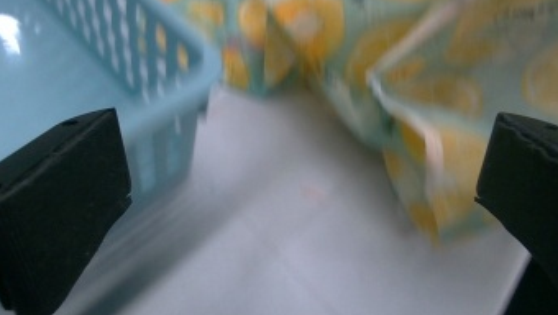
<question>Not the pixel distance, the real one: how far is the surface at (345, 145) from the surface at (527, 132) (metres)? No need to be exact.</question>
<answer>Straight line: 0.16m.</answer>
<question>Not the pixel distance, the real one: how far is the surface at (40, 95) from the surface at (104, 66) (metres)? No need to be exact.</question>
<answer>Straight line: 0.04m.</answer>
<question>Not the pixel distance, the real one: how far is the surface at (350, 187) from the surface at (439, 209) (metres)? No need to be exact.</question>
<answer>Straight line: 0.06m.</answer>
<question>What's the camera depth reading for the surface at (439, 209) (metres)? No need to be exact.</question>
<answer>0.17m, roughly.</answer>
